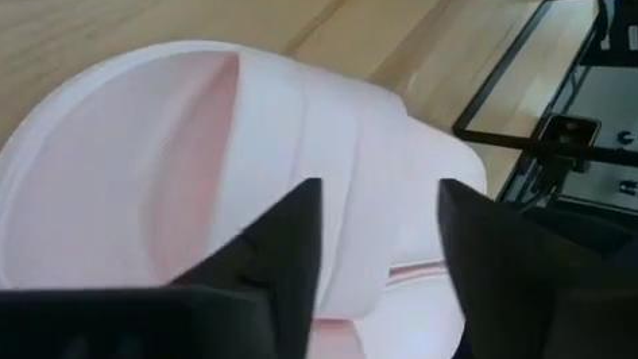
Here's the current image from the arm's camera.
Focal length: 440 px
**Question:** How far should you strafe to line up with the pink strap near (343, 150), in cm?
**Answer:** Left by 1.1 cm

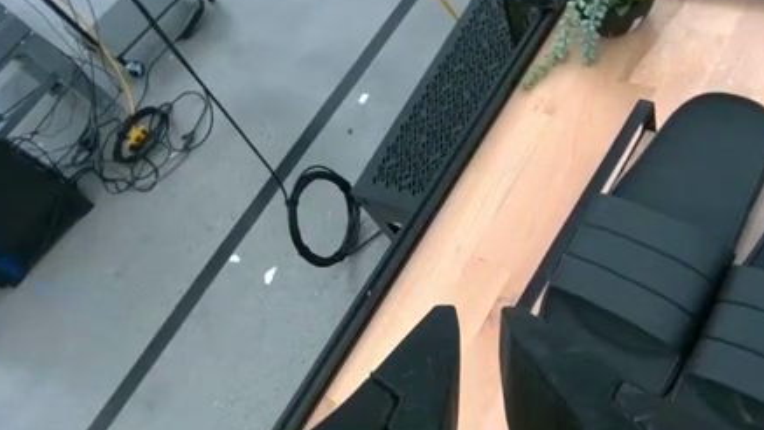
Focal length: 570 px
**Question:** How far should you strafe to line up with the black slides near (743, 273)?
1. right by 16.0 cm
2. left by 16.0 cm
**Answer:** 1.

